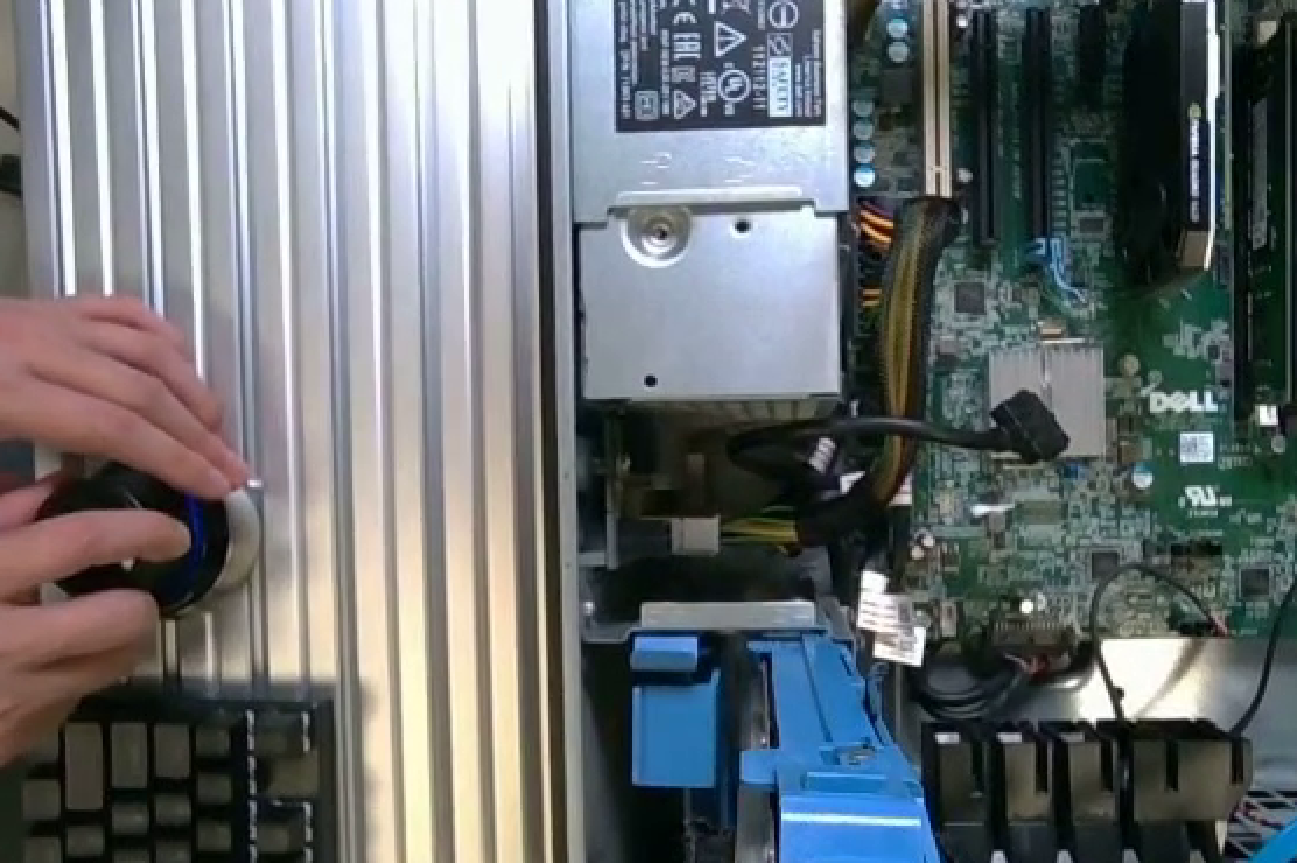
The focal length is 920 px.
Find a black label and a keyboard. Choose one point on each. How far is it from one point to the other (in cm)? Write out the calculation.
Black label: at (724, 29), depth ≈ 21.8 cm
Keyboard: at (162, 861), depth ≈ 37.3 cm
Offset in the image plane ≈ 34.8 cm
Depth offset = 37.3 - 21.8 = 15.5 cm
Straight-line distance = sqrt(offset in the image plane^2 + depth offset^2) = sqrt(34.8^2 + 15.5^2) = 38.1 cm
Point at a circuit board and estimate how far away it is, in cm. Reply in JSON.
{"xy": [1095, 299], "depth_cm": 36.1}
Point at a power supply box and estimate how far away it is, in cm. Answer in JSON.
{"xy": [710, 229], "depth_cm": 22.2}
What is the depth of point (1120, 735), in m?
0.303
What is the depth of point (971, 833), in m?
0.293
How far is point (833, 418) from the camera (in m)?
0.282
